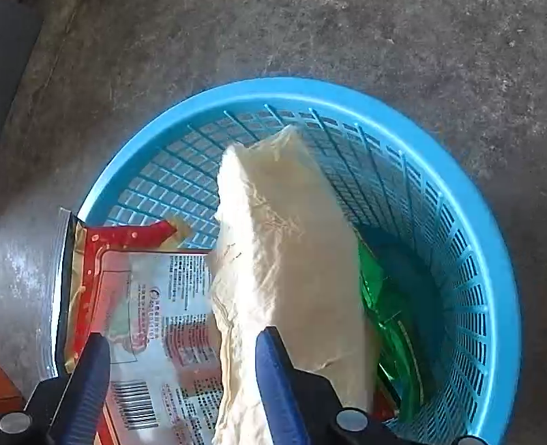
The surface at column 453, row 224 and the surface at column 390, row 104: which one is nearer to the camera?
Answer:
the surface at column 453, row 224
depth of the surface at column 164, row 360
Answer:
22.7 cm
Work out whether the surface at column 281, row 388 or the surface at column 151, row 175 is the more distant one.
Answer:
the surface at column 151, row 175
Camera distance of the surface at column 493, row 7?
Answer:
34.1 cm
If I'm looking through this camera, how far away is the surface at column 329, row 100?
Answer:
16.7 cm
